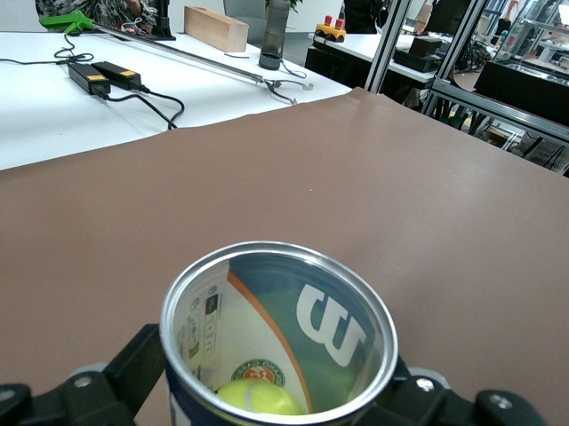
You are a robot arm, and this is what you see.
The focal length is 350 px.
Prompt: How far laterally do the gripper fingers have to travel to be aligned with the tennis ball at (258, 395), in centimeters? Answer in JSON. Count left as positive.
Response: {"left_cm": 0.3}

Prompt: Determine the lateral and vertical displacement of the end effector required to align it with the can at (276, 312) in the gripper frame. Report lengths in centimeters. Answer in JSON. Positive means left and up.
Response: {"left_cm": -0.5, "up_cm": 1.6}

